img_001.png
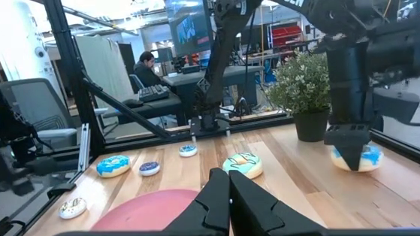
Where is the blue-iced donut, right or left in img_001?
Left.
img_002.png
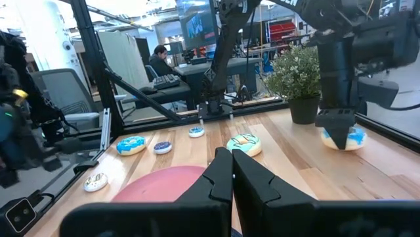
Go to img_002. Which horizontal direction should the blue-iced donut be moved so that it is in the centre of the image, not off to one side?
Right.
